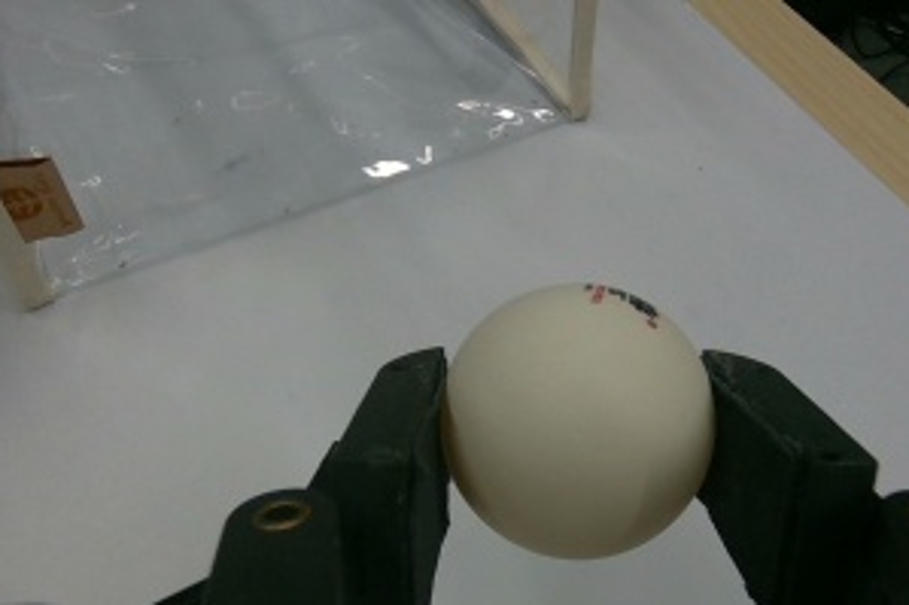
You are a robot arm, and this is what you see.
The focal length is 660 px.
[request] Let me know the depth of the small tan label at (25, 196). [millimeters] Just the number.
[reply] 203
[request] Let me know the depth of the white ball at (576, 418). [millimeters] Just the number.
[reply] 80
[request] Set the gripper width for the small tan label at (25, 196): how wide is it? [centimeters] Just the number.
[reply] 1.9
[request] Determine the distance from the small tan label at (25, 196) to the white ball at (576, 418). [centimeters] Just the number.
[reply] 21.0
